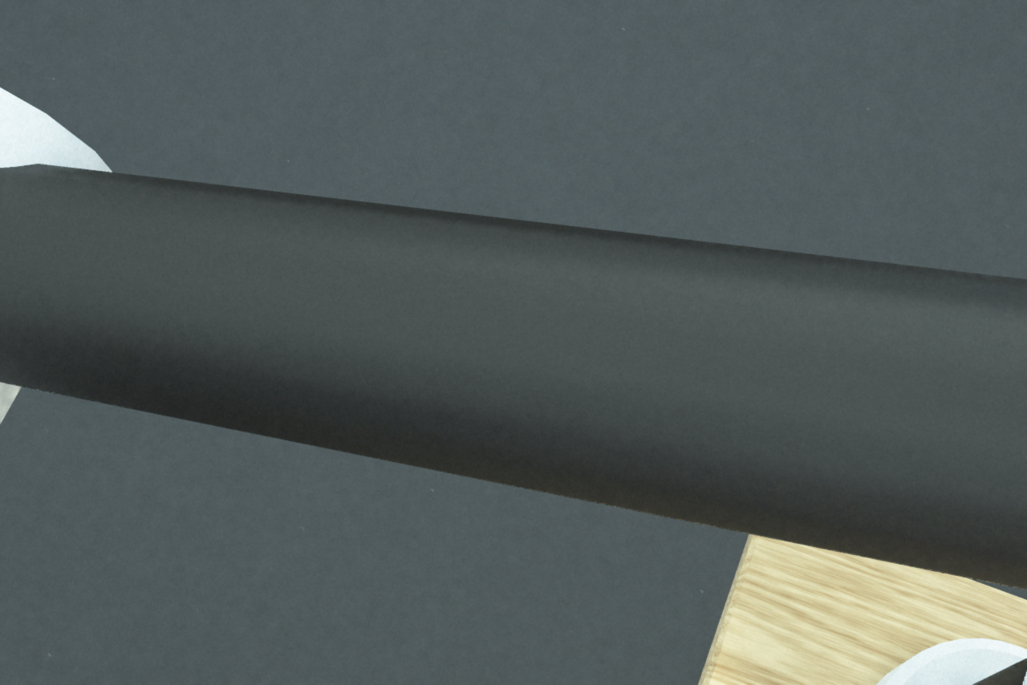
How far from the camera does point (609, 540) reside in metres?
1.17

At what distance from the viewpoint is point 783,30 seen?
1.32 meters

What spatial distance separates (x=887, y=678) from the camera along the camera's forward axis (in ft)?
1.63

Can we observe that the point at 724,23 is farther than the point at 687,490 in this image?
Yes

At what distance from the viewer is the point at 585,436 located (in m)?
0.23

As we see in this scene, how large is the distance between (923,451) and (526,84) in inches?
43.99

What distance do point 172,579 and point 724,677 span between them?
71.8cm

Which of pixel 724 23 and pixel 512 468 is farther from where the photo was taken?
pixel 724 23

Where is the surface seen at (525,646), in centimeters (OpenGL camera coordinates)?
(0.9, -22.5, -113.8)

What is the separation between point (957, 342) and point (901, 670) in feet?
1.01

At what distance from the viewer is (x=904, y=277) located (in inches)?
8.77

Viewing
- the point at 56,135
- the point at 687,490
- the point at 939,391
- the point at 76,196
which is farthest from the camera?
the point at 56,135

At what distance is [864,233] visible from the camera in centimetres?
125.1

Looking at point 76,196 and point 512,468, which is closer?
point 512,468

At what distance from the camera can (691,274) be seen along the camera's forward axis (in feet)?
0.76

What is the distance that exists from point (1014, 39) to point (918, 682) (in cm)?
95.1

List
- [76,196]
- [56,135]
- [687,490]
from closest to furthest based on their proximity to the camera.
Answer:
[687,490]
[76,196]
[56,135]

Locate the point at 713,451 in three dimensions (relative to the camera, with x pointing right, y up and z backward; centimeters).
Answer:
(2.9, -1.6, -22.2)

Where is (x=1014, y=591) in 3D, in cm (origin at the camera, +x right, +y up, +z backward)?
(37.4, -18.6, -115.0)

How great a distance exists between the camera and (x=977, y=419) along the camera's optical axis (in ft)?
0.67

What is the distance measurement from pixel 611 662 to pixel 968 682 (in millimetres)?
664

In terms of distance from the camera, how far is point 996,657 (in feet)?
1.61

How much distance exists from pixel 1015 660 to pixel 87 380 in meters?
0.33
